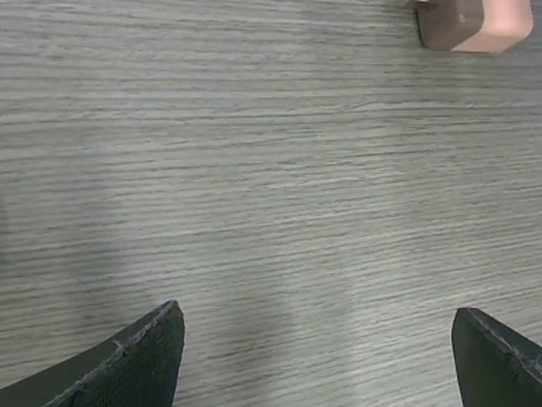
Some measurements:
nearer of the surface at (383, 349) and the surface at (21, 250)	the surface at (21, 250)
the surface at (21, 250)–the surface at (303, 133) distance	10 centimeters
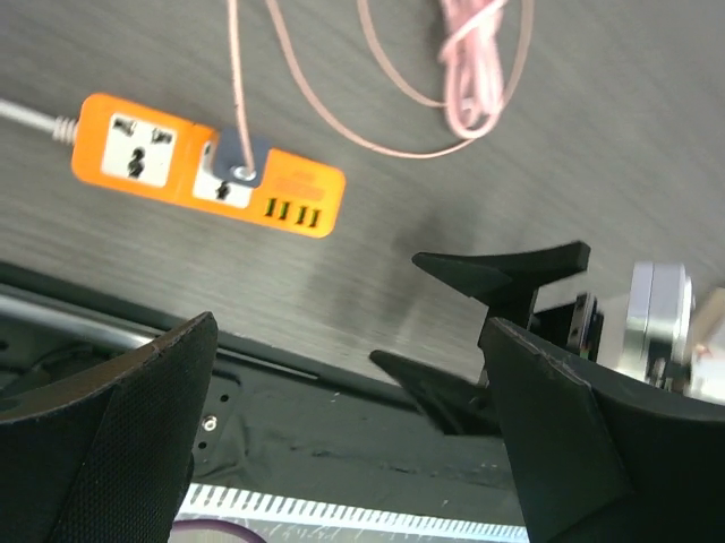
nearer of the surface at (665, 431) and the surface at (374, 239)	the surface at (665, 431)
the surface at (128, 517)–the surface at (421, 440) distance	38 centimeters
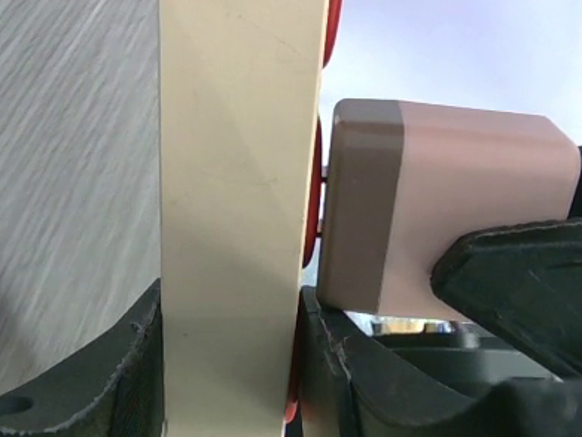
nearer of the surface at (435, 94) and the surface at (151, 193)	the surface at (151, 193)
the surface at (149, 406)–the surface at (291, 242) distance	4 centimeters
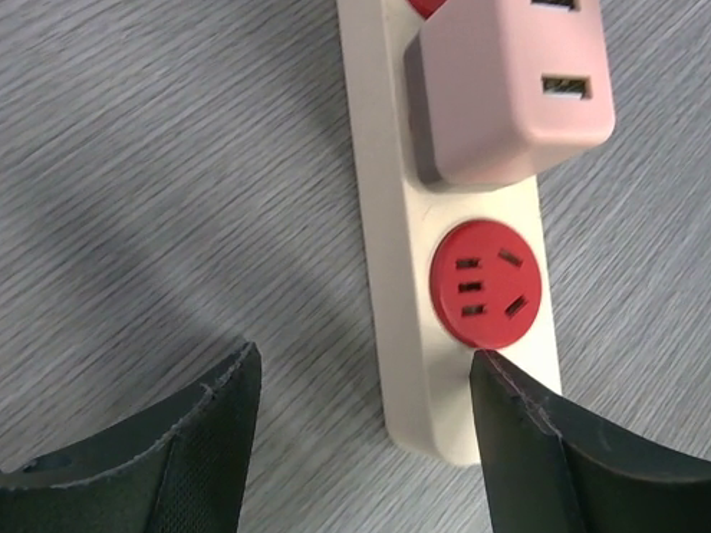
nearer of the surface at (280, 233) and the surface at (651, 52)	the surface at (280, 233)
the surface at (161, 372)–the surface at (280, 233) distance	5 centimeters
